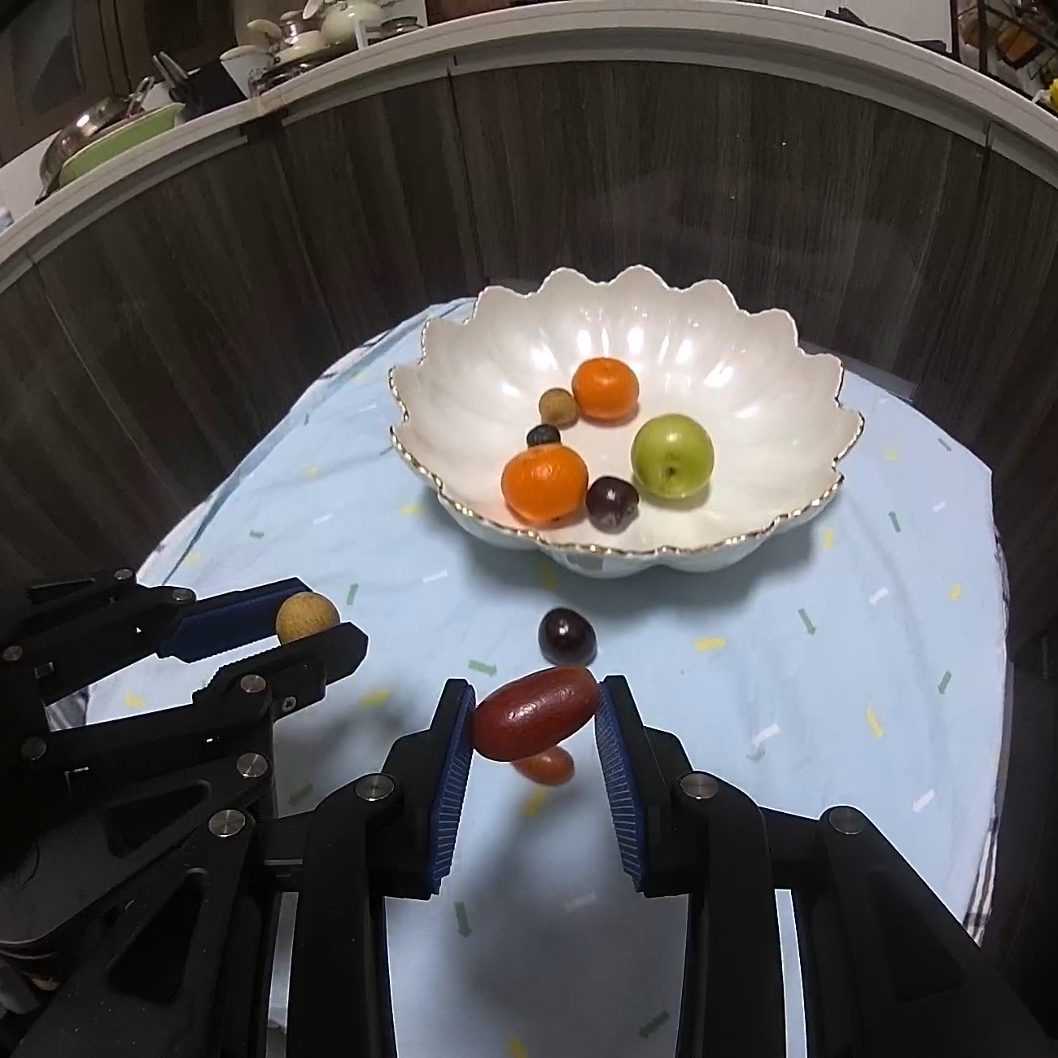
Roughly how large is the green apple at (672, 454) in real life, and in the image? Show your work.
Physical span ~ 4.8 cm
Opposite edges: (672, 413), (672, 499)
Apparent span = 499 - 413 = 86 px
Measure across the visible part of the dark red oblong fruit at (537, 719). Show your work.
Physical span ~ 1.8 cm
Opposite edges: (517, 680), (551, 746)
Apparent span = sqrt((551 - 517)**2 + (746 - 680)**2) = 74 px
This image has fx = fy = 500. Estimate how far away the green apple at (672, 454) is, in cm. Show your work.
Distance = focal length * physical span / apparent span = 500 * 4.8 / 86 = 27.9 cm
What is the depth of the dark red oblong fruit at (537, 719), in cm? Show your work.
Distance = focal length * physical span / apparent span = 500 * 1.8 / 74 = 12.2 cm
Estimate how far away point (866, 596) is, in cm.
24.0
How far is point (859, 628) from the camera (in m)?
0.229
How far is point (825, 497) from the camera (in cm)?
20.5
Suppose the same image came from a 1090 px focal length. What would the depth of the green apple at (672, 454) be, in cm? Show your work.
Distance = focal length * physical span / apparent span = 1090 * 4.8 / 86 = 60.8 cm
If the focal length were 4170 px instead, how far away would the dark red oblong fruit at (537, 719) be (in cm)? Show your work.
Distance = focal length * physical span / apparent span = 4170 * 1.8 / 74 = 101.4 cm
